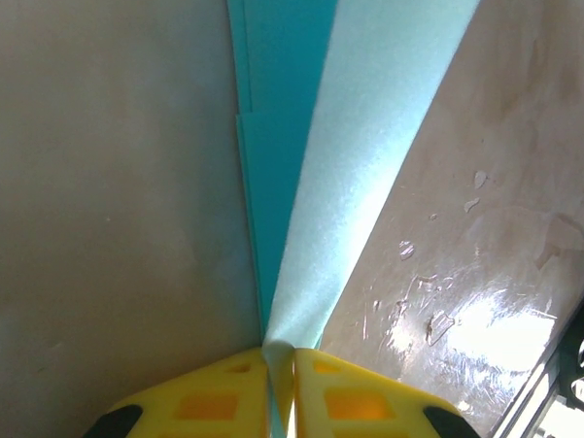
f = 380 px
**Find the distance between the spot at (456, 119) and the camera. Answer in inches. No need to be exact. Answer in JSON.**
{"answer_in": 5}

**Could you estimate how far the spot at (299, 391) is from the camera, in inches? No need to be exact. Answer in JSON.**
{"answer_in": 3}

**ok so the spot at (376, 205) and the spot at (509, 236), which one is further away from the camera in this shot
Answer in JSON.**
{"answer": "spot at (509, 236)"}

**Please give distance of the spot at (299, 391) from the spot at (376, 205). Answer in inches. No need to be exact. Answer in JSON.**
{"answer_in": 2}

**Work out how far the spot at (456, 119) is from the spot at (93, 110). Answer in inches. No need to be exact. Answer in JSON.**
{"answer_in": 4}

